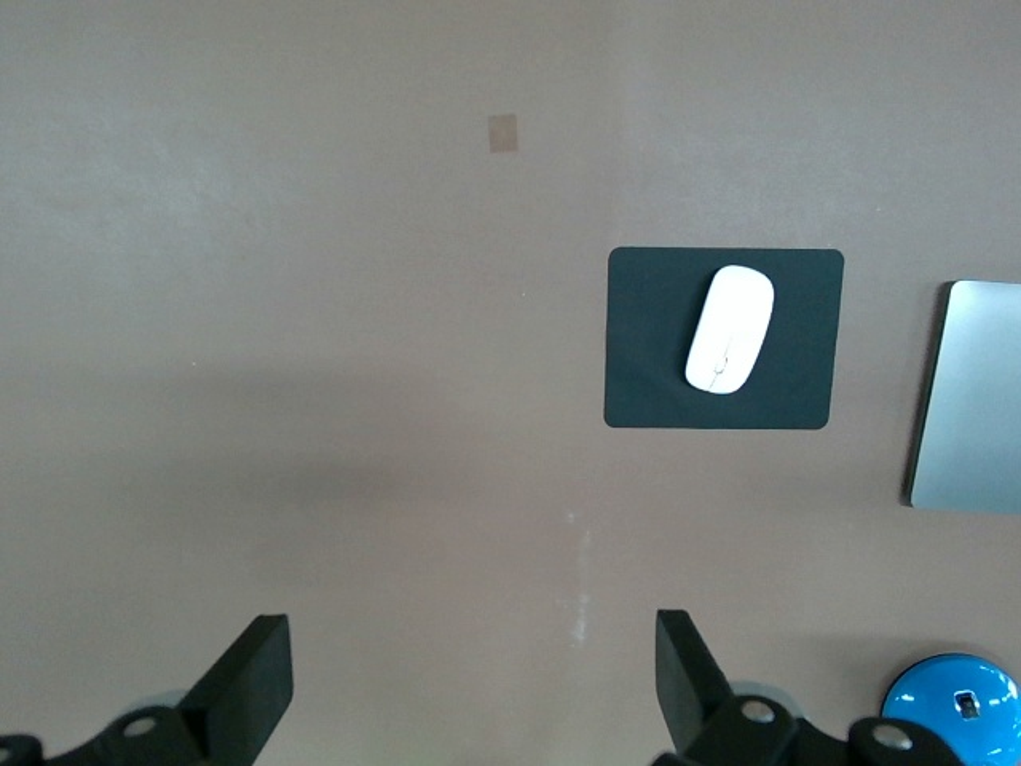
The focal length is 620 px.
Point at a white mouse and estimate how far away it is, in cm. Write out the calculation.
Location: (739, 302)
Edges: (712, 391), (750, 268)
Span in the image = sqrt((750 - 712)^2 + (391 - 268)^2) = 129 px
Real span: about 11.1 cm
Distance = focal length * real span / span in the image = 620 * 11.1 / 129 = 53.3 cm
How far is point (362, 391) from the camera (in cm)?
56.8
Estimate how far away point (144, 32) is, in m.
0.514
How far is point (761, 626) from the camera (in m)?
0.608
